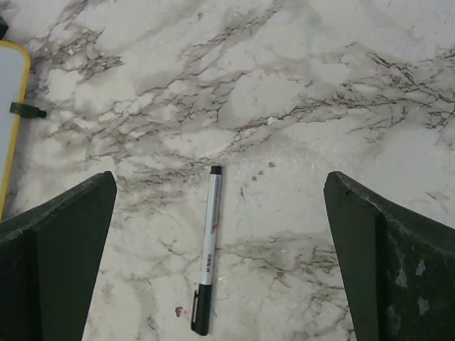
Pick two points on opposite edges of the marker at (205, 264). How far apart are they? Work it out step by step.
True span ≈ 13.8 cm
Edges: (199, 333), (216, 167)
Apparent span = sqrt((216 - 199)^2 + (333 - 167)^2) = 167 px
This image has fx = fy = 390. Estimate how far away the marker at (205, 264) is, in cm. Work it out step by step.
Depth = focal length * true span / apparent span = 390 * 13.8 / 167 = 32.2 cm
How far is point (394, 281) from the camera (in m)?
0.084
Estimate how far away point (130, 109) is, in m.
0.403
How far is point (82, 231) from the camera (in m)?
0.117
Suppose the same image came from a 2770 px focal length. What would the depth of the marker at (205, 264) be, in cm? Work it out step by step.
Depth = focal length * true span / apparent span = 2770 * 13.8 / 167 = 228.9 cm
